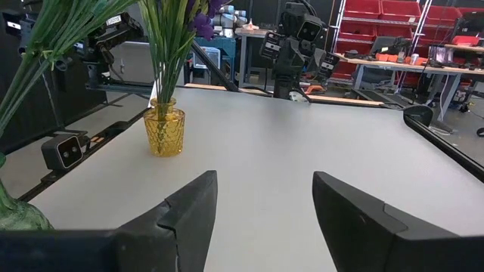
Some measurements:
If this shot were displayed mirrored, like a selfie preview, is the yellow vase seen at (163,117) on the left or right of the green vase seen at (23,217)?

left

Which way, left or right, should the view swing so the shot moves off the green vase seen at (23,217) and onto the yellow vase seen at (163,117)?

right

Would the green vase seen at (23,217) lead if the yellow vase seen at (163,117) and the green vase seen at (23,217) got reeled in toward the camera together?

yes

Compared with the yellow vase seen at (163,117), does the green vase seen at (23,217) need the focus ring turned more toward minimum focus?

yes

